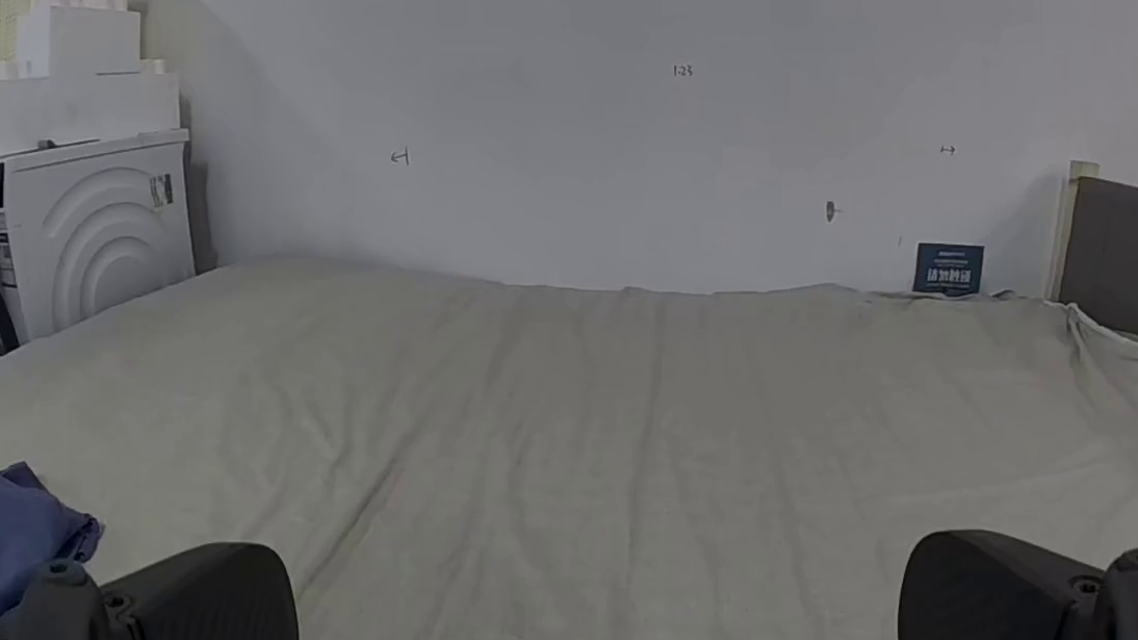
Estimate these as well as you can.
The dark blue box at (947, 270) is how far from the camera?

The depth is 123.5 cm.

